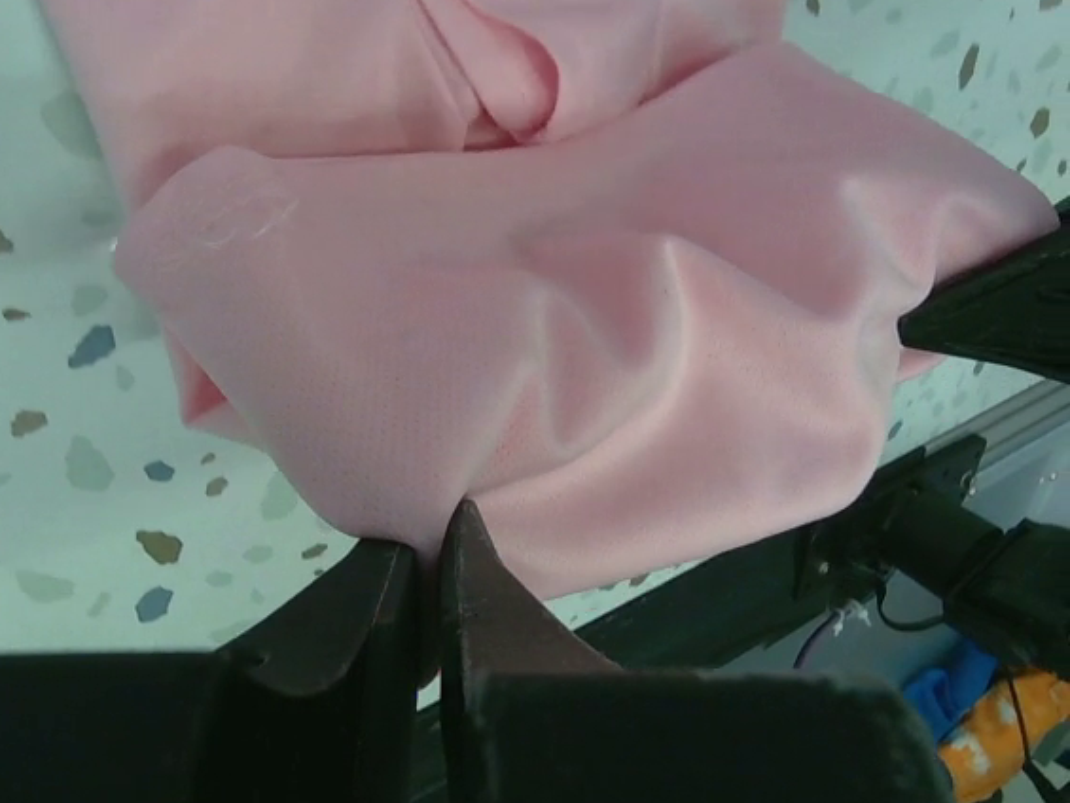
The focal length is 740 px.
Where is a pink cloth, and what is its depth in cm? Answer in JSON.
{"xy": [612, 328], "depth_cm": 16.9}
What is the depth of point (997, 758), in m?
0.788
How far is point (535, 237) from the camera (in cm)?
20.4
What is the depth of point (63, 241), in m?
0.198
